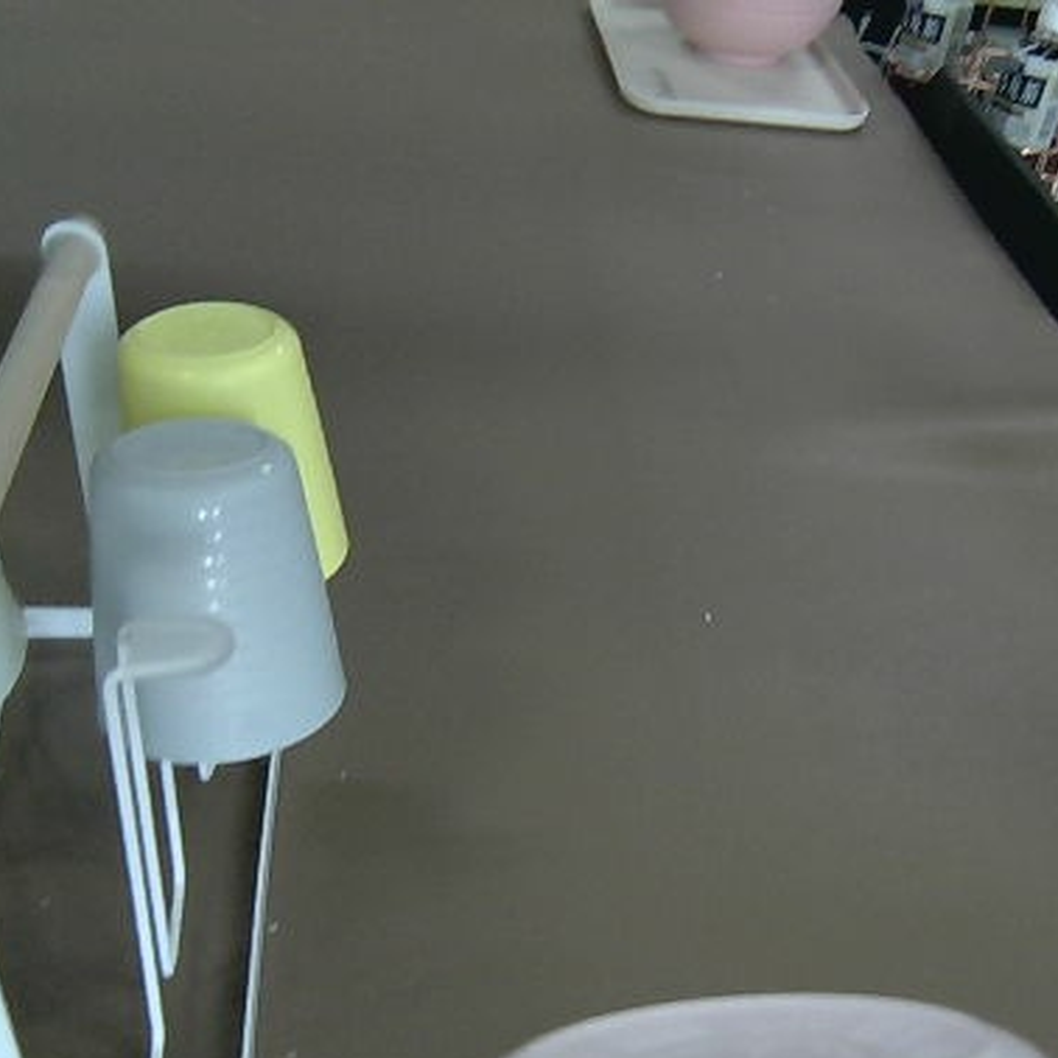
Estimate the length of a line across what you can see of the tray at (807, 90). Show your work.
True size ≈ 22.1 cm
Edge pixels: (609, 53), (845, 77)
Size in pixels = √((845 - 609)² + (77 - 53)²) = 237 px
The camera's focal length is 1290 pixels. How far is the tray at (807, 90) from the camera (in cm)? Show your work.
Distance from the camera = focal length · true size / size in pixels = 1290 · 22.1 / 237 = 120.3 cm
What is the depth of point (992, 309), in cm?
89.8
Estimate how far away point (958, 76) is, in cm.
115.2
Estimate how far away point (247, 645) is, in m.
0.371
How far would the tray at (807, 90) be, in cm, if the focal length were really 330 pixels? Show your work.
Distance from the camera = focal length · true size / size in pixels = 330 · 22.1 / 237 = 30.8 cm
